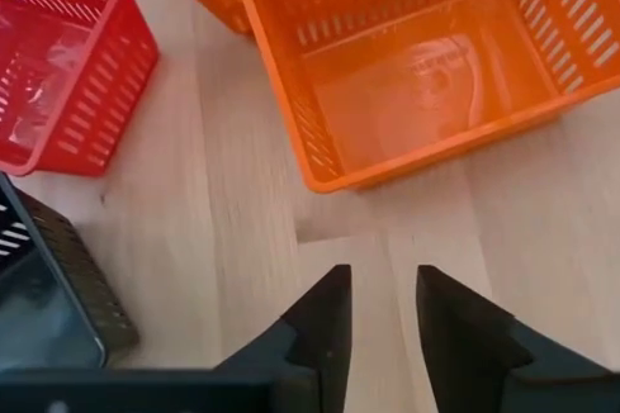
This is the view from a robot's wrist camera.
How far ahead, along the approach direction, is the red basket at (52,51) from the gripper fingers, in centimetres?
around 17.4 centimetres
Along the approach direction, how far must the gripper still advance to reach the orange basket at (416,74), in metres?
around 0.145 metres
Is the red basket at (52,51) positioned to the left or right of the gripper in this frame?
left
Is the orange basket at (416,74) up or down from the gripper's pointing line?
up
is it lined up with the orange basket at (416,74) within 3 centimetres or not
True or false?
false
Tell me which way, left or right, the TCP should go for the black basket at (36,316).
left
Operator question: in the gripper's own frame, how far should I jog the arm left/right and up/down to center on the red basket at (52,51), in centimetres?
19.2 centimetres to the left and 6.6 centimetres up
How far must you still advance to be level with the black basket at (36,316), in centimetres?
around 9.5 centimetres
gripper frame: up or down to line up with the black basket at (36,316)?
down
